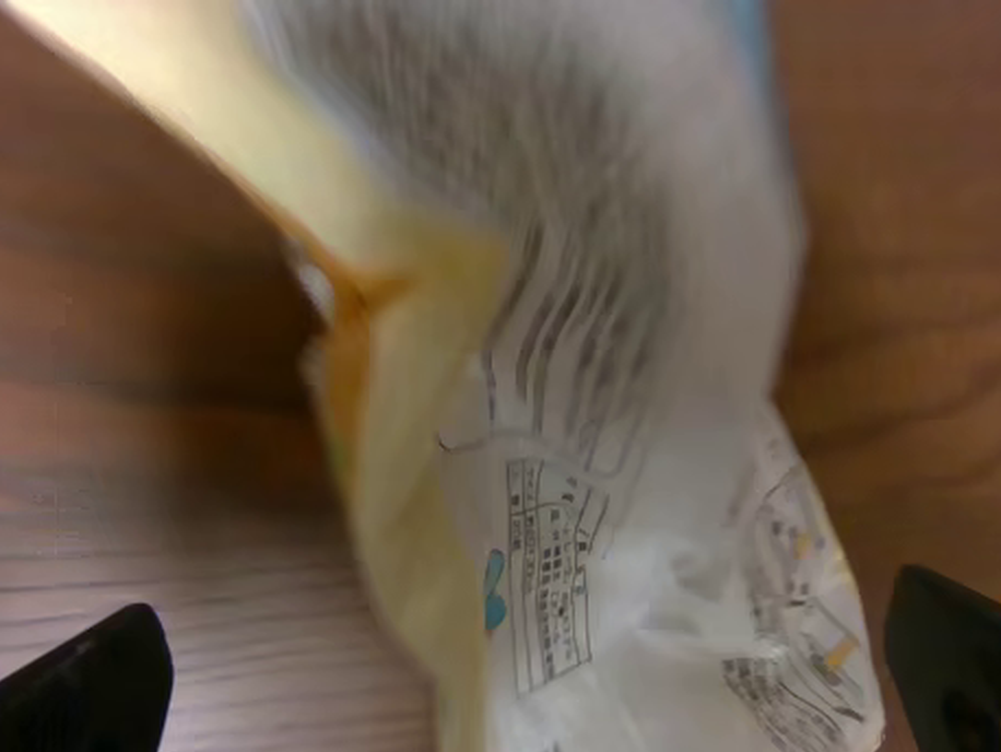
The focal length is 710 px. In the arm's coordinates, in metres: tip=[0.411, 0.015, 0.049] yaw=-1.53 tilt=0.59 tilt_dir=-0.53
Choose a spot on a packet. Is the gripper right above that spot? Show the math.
Packet: at (505, 160)
Going straight down, the gripper lands at: (411, 574)
Gap right in the image ≈ 0.019 m
Gap up in the image ≈ 0.087 m
Image right, in the arm's axes = (cos(yaw), sin(yaw)) = (cos(-1.53), sin(-1.53)) = (0.041, -0.999)
Image up, in the arm's axes = (-sin(yaw), cos(yaw)) = (0.999, 0.041)
Move = gap right × image right + gap up × image up = 0.019 × (0.041, -0.999) + 0.087 × (0.999, 0.041) = (0.088, -0.015) m
Target = tip + move = (0.411, 0.015) + (0.088, -0.015) = (0.499, 0.000) m
Length of the move = √(0.088² + (-0.015)²) = 0.089 m
Lined up (within 0.02 m)? 0.089 ≥ 0.02, so no
